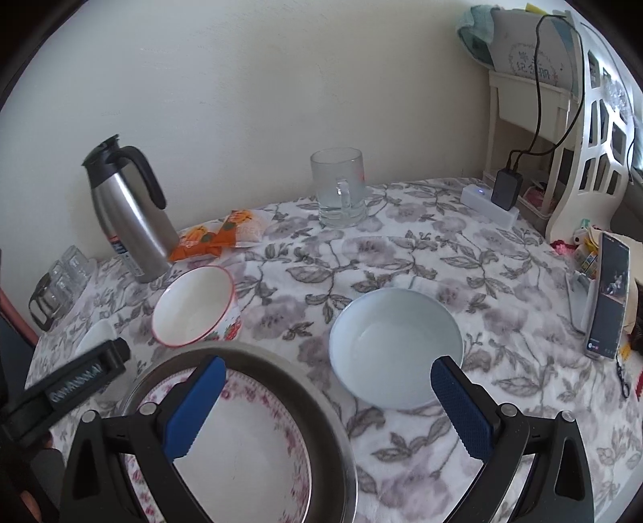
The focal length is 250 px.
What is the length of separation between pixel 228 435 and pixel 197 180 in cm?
48.6

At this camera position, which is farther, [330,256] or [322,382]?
[330,256]

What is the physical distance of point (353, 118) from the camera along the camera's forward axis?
412 millimetres

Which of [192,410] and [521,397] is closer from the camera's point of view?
[192,410]

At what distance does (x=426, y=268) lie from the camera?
307mm

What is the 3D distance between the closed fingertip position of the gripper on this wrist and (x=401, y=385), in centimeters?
10.7

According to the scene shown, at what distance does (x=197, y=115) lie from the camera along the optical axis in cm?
35.1

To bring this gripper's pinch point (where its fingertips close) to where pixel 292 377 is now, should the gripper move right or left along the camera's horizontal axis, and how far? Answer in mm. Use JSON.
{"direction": "left", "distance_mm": 26}

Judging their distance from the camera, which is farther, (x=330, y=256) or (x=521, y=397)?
(x=330, y=256)

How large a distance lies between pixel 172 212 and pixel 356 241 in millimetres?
439

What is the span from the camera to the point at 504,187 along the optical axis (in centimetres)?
31.2

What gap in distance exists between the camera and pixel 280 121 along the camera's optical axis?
398mm

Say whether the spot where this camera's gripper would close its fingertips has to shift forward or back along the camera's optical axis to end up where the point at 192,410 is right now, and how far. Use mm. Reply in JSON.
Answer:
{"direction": "back", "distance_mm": 56}

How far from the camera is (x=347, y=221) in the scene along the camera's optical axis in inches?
15.10

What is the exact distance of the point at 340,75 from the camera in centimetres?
34.5

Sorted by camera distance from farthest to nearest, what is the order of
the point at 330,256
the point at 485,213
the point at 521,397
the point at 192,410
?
the point at 485,213, the point at 330,256, the point at 521,397, the point at 192,410

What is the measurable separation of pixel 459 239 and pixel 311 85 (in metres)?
0.38

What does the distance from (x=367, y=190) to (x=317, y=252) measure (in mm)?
207

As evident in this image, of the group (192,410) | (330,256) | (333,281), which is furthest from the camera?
(330,256)

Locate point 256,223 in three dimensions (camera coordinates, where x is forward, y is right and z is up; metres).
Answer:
(0.384, -0.112, 0.099)

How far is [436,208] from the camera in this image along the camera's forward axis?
39.8cm

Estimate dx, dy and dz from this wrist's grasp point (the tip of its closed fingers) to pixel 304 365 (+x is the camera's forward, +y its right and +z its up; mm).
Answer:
(115, -24, -48)

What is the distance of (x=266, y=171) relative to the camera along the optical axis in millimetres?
470

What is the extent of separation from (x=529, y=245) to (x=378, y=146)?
358 millimetres

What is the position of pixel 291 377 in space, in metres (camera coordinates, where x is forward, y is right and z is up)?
(0.178, -0.026, -0.071)

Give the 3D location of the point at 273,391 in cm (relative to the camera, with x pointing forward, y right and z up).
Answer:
(17.2, -4.0, -8.2)

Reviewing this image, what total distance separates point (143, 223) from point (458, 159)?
686 mm
